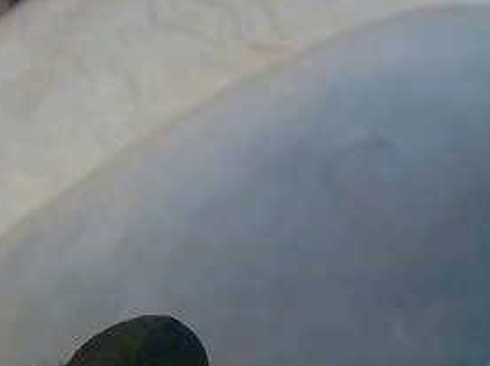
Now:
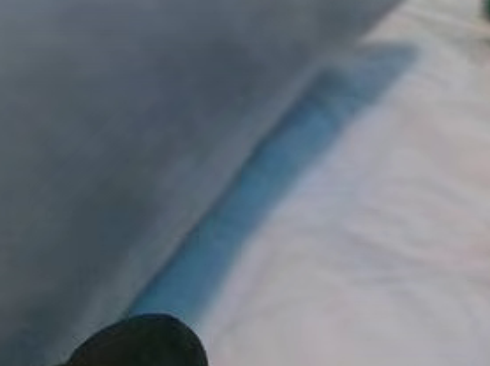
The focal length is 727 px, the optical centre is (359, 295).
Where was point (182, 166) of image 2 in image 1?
out of view
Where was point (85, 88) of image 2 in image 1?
out of view
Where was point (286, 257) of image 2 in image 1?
out of view
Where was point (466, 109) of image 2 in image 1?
out of view
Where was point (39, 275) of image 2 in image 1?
[465, 343]
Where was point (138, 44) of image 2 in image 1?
out of view
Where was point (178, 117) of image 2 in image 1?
out of view
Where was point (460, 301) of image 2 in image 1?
out of view
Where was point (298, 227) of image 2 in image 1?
out of view
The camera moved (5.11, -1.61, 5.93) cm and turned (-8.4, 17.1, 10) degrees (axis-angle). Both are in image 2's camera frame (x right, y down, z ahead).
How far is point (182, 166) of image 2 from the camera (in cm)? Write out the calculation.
Match in image 1: out of view, so can't triangulate
Depth by eye ≈ 26.9 cm
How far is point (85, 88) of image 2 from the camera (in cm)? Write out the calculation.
Match in image 1: out of view, so can't triangulate
Depth by eye ≈ 23.1 cm
